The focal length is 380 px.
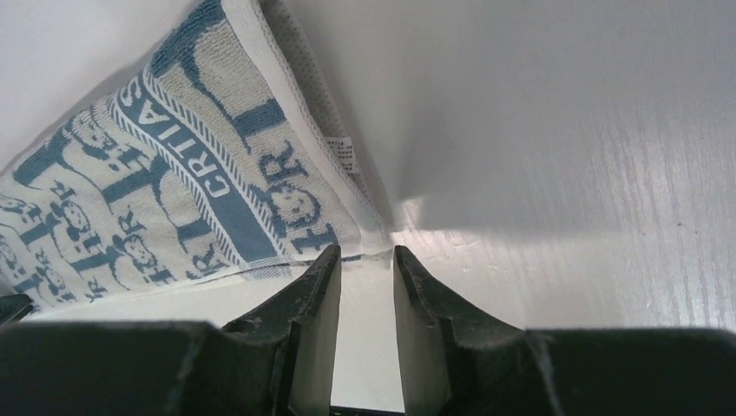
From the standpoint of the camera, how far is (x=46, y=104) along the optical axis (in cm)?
22.6

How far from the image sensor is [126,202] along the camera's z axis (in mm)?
225

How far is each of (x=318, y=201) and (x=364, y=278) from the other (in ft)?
0.151

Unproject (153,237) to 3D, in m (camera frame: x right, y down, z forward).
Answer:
(-0.136, 0.019, 0.231)

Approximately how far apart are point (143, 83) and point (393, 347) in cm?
17.3

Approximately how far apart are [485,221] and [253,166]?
0.103 metres

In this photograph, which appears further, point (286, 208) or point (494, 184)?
point (286, 208)

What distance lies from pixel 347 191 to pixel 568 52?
9.1 centimetres

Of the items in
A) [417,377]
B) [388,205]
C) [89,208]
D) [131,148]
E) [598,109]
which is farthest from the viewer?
[89,208]

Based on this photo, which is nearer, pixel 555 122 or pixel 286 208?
pixel 555 122

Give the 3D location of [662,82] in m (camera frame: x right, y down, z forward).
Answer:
(0.080, -0.035, 0.102)

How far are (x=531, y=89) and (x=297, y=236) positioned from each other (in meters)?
0.120

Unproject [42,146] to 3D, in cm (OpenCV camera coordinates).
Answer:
(-19.4, -3.6, 21.9)

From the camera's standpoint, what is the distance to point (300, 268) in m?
0.198

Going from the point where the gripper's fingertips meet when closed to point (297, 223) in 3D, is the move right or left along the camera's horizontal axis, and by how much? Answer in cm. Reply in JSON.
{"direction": "left", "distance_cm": 3.4}

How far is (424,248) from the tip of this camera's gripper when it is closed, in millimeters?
27

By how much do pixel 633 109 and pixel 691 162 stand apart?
2.3cm

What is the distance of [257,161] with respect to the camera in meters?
0.166

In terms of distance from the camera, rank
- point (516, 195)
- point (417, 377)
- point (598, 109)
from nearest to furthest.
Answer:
1. point (417, 377)
2. point (598, 109)
3. point (516, 195)

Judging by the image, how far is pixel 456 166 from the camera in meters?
0.138

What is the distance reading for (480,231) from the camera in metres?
0.147

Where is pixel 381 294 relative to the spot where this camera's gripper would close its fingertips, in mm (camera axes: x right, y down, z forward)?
(7, 26, 36)

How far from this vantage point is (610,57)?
10.4cm

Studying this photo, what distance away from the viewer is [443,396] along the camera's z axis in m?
0.058

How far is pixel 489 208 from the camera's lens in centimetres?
14.1

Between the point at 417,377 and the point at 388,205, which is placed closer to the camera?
the point at 417,377

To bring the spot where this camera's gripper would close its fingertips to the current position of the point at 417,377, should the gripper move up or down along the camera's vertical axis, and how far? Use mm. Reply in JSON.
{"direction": "down", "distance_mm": 18}
